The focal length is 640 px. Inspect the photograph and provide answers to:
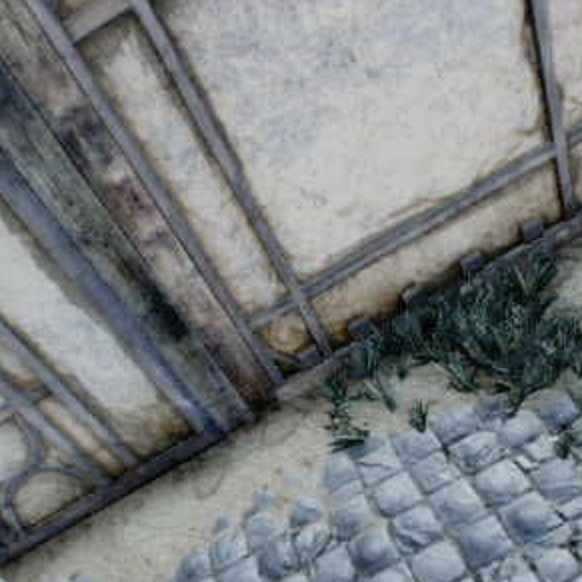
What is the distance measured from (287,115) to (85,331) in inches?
63.7

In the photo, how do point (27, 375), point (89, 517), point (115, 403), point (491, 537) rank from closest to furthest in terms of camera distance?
1. point (491, 537)
2. point (27, 375)
3. point (115, 403)
4. point (89, 517)

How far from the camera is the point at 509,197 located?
415 cm

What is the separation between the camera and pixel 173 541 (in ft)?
12.4

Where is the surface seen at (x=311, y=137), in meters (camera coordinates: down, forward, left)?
(-0.77, 3.62, -0.10)

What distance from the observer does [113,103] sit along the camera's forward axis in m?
3.27

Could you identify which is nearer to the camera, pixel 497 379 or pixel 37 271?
pixel 37 271

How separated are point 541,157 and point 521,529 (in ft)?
7.35

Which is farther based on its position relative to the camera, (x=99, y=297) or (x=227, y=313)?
(x=227, y=313)

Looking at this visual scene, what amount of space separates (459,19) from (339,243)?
4.16 ft

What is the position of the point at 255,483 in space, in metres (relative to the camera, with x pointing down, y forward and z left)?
(1.22, 3.87, 0.23)

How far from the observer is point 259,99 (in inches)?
136

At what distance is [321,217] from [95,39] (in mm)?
1446

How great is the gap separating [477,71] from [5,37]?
92.3 inches

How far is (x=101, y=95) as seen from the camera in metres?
3.20

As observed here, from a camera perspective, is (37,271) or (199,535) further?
(199,535)

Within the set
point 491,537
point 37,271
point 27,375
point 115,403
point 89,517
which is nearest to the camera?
point 491,537

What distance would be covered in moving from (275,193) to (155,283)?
2.73ft

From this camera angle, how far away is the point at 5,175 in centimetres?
319

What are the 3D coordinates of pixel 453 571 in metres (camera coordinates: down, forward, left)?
(1.35, 2.89, -0.78)

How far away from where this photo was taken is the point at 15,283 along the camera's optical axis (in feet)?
11.3

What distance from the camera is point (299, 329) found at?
4.14 metres

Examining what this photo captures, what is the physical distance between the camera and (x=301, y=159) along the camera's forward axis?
3657 mm
